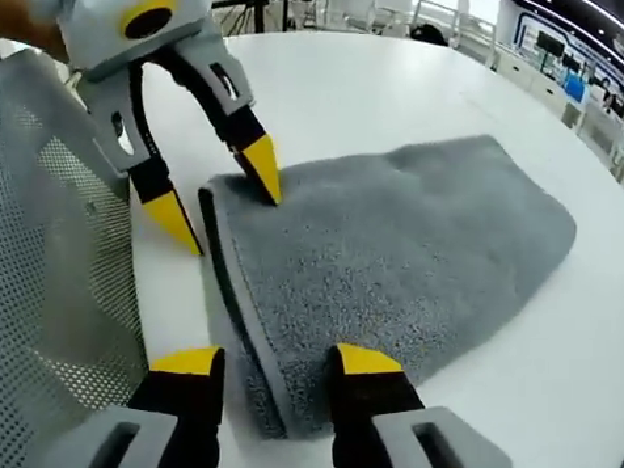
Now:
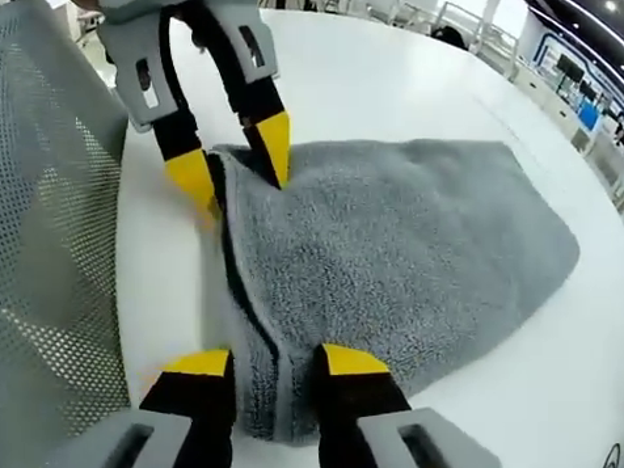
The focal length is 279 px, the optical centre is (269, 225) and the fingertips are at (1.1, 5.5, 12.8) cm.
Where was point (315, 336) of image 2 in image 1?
[322, 335]
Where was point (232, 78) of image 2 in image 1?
[214, 111]
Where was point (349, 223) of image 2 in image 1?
[344, 234]
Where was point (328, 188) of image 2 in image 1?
[321, 203]
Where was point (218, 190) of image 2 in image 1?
[208, 221]
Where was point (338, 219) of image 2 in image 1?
[333, 231]
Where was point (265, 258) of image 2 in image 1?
[266, 275]
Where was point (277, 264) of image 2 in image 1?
[278, 279]
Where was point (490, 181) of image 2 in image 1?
[481, 175]
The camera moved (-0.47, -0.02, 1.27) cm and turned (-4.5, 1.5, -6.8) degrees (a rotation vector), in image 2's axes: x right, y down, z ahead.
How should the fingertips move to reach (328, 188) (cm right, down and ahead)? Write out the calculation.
Match in image 1: (321, 203)
Lens distortion: small
With the camera's turn undone = (321, 203) rotated by (4.5, -1.5, 6.8) degrees = (317, 187)
Parallax in x = 317 - 328 = -11 px
Pixels from centre = 317 - 269 = 48 px
Depth = (focal length × move right - pixels from centre × move ahead) / parallax = (279 × (-0.47) - 48 × 1.27) / (-11) = (-131.13 - 60.96) / (-11) = -192.09 / (-11) = 17.5 cm
Right of the camera = (x - centre x) × depth / focal length = (328 - 269) × 17.5 / 279 = 3.7 cm
Down from the camera = (y - centre y) × depth / focal length = (188 - 225) × 17.5 / 279 = -2.3 cm
Offset = (right, down, depth) - fingertips = (3.7, -2.3, 17.5) - (1.1, 5.5, 12.8) = (2.6, -7.8, 4.7) cm
Between the fingers? no
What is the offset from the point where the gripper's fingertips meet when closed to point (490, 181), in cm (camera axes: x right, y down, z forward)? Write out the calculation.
Match in image 1: (481, 175)
Lens distortion: too large to triangulate
Depth by eye ≈ 19.5 cm
Right of the camera ≈ 20.5 cm
Down from the camera ≈ -4.0 cm
Offset = (right, down, depth) - fingertips = (20.5, -4.0, 19.5) - (1.1, 5.5, 12.8) = (19.4, -9.5, 6.7) cm
Between the fingers? no
